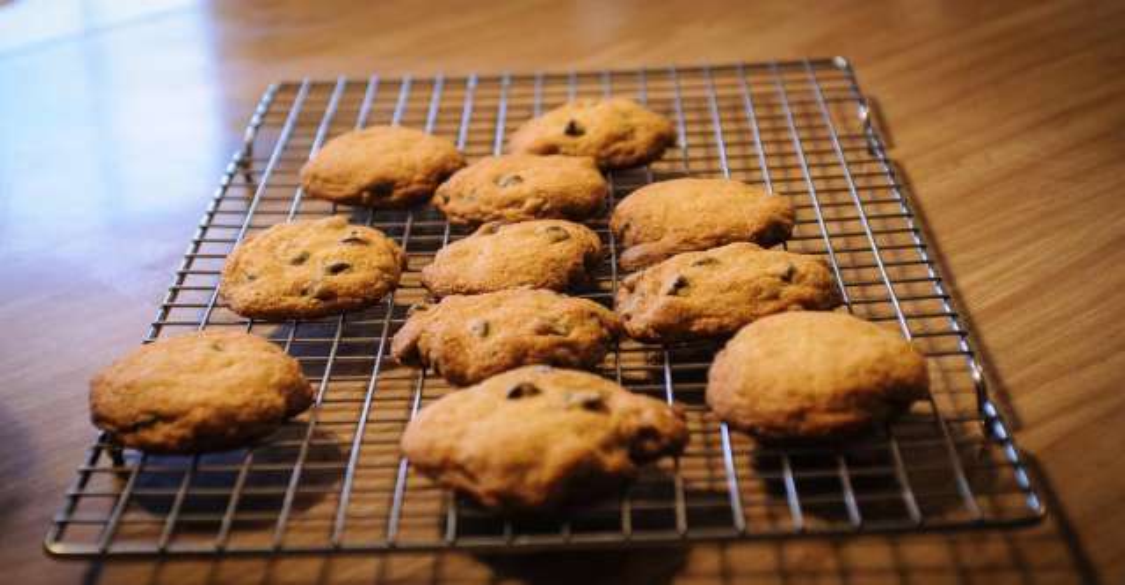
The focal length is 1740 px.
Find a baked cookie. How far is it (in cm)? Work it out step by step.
Position in the image: (540, 436)
Endpoints: (403, 447), (684, 429)
Size in pixels = sqrt((684 - 403)**2 + (447 - 429)**2) = 282 px
True size ~ 7.8 cm
Distance = focal length * true size / size in pixels = 1740 * 7.8 / 282 = 48.1 cm
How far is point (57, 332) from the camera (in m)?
0.596
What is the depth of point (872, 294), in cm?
58.8
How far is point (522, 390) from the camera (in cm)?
49.3
